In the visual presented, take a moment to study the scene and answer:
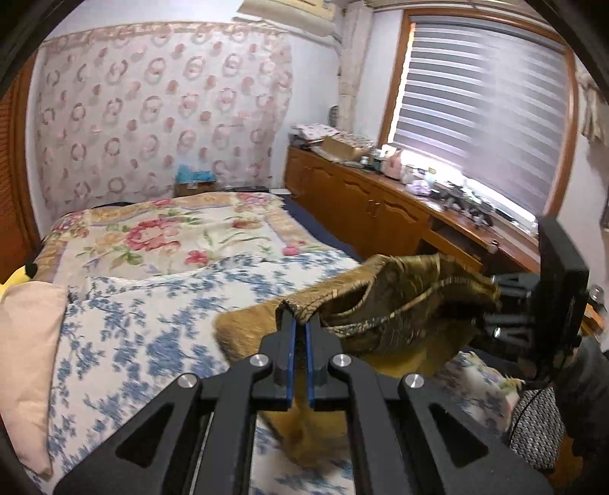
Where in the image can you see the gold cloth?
(400, 305)

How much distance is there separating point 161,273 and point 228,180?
4.720 feet

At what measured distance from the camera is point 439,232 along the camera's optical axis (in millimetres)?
1138

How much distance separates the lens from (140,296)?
284 mm

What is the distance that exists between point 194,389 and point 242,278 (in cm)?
31.1

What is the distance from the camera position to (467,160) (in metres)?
1.247

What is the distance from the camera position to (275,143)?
79.69 inches

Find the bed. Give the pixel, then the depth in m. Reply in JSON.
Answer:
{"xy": [126, 324], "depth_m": 0.238}

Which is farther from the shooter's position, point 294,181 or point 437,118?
point 294,181

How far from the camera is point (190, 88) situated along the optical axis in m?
1.329

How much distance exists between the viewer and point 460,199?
1.178 m

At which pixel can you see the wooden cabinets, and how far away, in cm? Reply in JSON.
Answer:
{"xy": [365, 213], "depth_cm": 152.0}

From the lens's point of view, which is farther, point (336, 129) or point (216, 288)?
point (336, 129)

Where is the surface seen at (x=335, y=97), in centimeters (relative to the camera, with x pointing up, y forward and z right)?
(161.7, 201.8, 33.9)

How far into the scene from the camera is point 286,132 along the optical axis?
6.564 ft

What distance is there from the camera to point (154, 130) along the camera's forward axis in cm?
136.0

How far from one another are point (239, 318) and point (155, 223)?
94.1cm

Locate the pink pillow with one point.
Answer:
(26, 366)

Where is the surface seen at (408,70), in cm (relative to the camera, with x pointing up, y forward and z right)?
(152.2, 135.0, 88.2)

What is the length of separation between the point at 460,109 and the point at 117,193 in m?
2.707

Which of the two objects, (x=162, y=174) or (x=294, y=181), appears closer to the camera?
(x=162, y=174)
